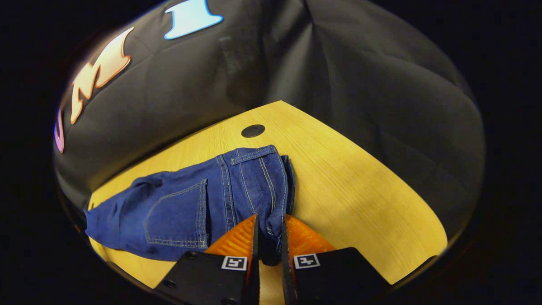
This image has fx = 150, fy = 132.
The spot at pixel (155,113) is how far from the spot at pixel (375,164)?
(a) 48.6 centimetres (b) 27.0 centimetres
a
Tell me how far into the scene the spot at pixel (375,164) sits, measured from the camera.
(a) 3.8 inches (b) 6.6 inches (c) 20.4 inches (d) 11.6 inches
b
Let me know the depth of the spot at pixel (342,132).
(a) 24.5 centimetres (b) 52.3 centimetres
b
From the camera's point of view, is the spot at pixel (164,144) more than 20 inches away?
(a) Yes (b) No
b
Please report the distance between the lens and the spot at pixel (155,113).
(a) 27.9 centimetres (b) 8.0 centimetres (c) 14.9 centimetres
a
